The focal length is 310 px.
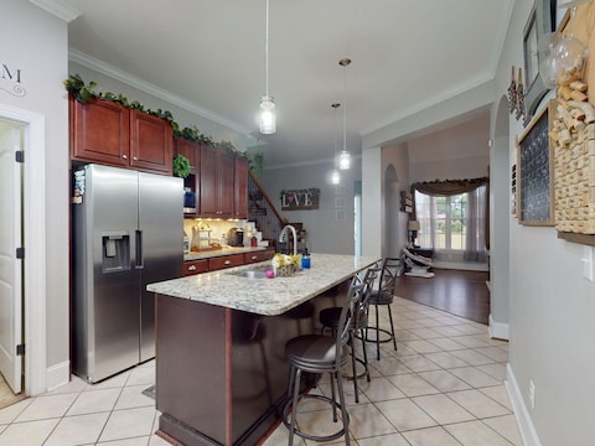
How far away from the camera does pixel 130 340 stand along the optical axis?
8.72 ft

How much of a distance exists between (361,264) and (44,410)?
2.65 m

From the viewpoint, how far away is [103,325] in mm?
2451

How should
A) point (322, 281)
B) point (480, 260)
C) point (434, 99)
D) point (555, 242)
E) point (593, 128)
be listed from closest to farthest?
point (593, 128), point (555, 242), point (322, 281), point (434, 99), point (480, 260)

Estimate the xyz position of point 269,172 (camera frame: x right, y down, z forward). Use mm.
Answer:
(-836, -1424, 8780)

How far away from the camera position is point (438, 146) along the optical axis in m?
8.44

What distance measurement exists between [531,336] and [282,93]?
11.2 ft

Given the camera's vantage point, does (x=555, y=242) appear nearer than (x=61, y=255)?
Yes

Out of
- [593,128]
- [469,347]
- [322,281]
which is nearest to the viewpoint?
[593,128]

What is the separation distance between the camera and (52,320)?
7.40 feet

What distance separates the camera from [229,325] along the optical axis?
5.15 feet

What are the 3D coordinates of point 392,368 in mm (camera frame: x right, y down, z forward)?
(828, 1302, 2890)

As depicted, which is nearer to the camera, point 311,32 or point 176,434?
point 176,434

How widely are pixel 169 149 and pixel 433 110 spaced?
344 cm

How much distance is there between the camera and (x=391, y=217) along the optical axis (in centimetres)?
768

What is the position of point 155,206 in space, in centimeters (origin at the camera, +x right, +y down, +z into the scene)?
(-139, -16, 290)

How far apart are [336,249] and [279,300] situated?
653 cm

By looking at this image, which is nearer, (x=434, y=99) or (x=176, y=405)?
(x=176, y=405)

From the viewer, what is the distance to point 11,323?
7.19 feet

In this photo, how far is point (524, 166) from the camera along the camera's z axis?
2.10 m

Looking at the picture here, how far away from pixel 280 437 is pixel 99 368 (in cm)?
162

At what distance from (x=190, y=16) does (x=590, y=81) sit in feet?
8.40

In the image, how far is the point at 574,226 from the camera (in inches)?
48.5
